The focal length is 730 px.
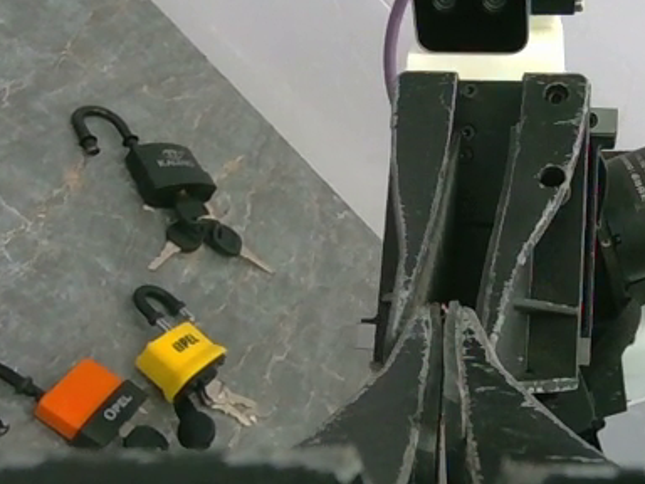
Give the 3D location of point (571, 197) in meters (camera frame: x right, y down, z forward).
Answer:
(0.077, -0.014, 0.216)

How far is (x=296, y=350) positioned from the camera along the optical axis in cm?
58.4

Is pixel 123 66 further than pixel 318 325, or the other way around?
pixel 123 66

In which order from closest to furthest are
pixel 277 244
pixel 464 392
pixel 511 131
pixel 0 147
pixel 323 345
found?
pixel 464 392, pixel 511 131, pixel 0 147, pixel 323 345, pixel 277 244

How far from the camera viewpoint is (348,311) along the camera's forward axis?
65.7 cm

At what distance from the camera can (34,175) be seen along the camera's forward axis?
21.51 inches

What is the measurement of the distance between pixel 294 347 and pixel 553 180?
402mm

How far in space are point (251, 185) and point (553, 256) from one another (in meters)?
0.506

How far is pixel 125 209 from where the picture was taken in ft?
1.892

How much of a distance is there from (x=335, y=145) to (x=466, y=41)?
1.805 feet

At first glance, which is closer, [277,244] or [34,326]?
[34,326]

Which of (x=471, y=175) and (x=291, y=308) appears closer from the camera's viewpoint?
(x=471, y=175)

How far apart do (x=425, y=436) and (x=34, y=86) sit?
58.9 centimetres

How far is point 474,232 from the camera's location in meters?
0.223

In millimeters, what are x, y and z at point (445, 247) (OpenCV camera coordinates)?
(35, 2, 204)

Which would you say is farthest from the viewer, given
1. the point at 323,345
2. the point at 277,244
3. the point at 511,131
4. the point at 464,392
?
the point at 277,244

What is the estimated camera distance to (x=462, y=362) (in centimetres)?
10.9

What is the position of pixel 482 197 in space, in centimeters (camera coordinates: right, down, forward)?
(5.2, -1.4, 22.9)

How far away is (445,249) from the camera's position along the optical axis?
204 millimetres

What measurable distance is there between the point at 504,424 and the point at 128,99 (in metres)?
0.628

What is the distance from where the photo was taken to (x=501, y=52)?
0.260 meters

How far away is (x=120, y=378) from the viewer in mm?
451

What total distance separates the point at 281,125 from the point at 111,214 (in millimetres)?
286
